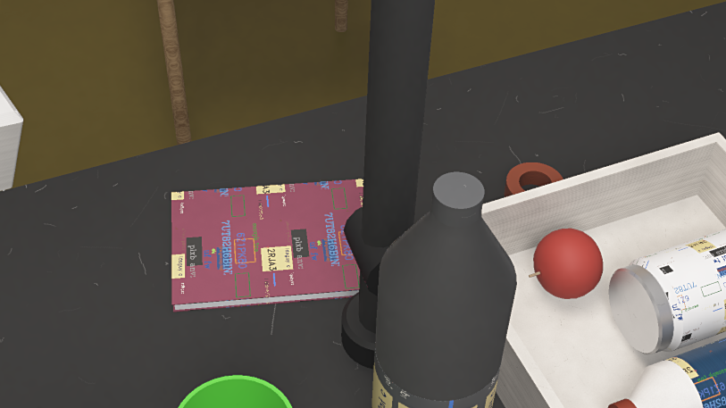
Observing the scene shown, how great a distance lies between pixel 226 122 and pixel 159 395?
4.423 ft

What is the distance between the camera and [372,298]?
0.868 m

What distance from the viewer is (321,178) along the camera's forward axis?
1.071 metres

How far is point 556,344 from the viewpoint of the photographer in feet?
3.068

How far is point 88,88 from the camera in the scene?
2259 mm

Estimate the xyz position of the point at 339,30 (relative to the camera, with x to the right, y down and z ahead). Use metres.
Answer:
(-0.052, -0.386, 2.407)

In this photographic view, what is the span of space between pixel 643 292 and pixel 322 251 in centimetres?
28.9

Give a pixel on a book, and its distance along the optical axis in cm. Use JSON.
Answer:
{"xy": [262, 245], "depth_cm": 99.5}

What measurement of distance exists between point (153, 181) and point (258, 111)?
1.174m

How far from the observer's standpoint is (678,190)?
41.07 inches

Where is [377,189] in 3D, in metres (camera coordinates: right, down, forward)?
(0.010, -0.010, 0.776)

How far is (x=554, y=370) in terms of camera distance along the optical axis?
917mm

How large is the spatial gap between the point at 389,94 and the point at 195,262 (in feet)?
1.125

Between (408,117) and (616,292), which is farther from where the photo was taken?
(616,292)

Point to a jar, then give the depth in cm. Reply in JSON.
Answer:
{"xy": [688, 290], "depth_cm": 87.9}

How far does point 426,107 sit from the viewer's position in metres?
1.146

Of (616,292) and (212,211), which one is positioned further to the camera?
(212,211)

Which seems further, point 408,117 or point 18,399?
point 18,399

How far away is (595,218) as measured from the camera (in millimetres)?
1018

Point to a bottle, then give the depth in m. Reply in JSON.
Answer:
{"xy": [441, 319], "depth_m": 0.656}
